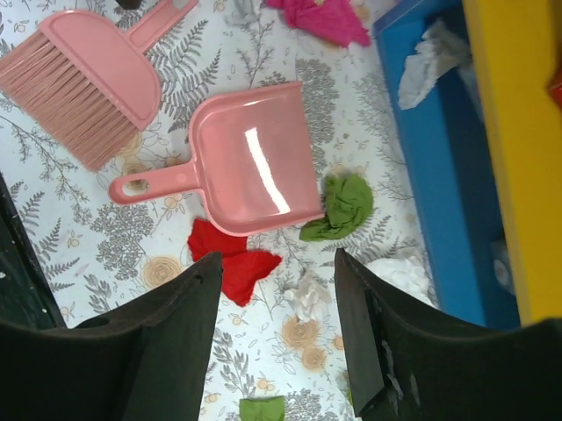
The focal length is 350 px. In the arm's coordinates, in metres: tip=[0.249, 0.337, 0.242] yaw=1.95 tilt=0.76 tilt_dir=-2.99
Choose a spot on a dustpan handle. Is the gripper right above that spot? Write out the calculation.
Dustpan handle: pixel (167, 181)
Where the gripper would land: (237, 205)
Gap right in the picture ≈ -0.067 m
Gap up in the picture ≈ 0.027 m
Picture right, in the arm's axes = (cos(yaw), sin(yaw)) = (cos(1.95), sin(1.95)) = (-0.370, 0.929)
Picture up, in the arm's axes = (-sin(yaw), cos(yaw)) = (-0.929, -0.370)
Move = gap right × picture right + gap up × picture up = -0.067 × (-0.370, 0.929) + 0.027 × (-0.929, -0.370) = (0.000, -0.072) m
New position = tip + move = (0.249, 0.337) + (0.000, -0.072) = (0.249, 0.265) m
Length of the move = √(0.000² + (-0.072)²) = 0.072 m
Lined up (within 0.02 m)? 0.072 ≥ 0.02, so no
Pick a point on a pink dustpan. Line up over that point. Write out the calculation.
Pink dustpan: pixel (250, 167)
Where the gripper would land: (237, 205)
Gap right in the picture ≈ 0.014 m
Gap up in the picture ≈ 0.040 m
Picture right, in the arm's axes = (cos(yaw), sin(yaw)) = (cos(1.95), sin(1.95)) = (-0.370, 0.929)
Picture up, in the arm's axes = (-sin(yaw), cos(yaw)) = (-0.929, -0.370)
Move = gap right × picture right + gap up × picture up = 0.014 × (-0.370, 0.929) + 0.040 × (-0.929, -0.370) = (-0.042, -0.002) m
New position = tip + move = (0.249, 0.337) + (-0.042, -0.002) = (0.207, 0.335) m
Length of the move = √((-0.042)² + (-0.002)²) = 0.042 m
Lined up to begin with (within 0.02 m)? 0.042 ≥ 0.02, so no
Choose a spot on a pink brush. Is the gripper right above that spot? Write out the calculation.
Pink brush: pixel (81, 74)
Where the gripper would land: (237, 205)
Gap right in the picture ≈ -0.142 m
Gap up in the picture ≈ 0.124 m
Picture right, in the arm's axes = (cos(yaw), sin(yaw)) = (cos(1.95), sin(1.95)) = (-0.370, 0.929)
Picture up, in the arm's axes = (-sin(yaw), cos(yaw)) = (-0.929, -0.370)
Move = gap right × picture right + gap up × picture up = -0.142 × (-0.370, 0.929) + 0.124 × (-0.929, -0.370) = (-0.063, -0.178) m
New position = tip + move = (0.249, 0.337) + (-0.063, -0.178) = (0.186, 0.159) m
Length of the move = √((-0.063)² + (-0.178)²) = 0.189 m
Lined up (within 0.02 m)? 0.189 ≥ 0.02, so no
